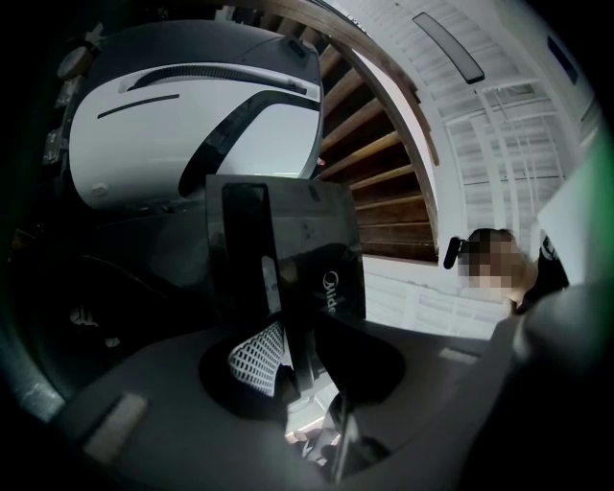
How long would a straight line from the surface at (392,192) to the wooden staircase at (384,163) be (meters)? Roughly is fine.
~0.3 m

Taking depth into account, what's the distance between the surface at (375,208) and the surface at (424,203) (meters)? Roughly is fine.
approx 0.6 m

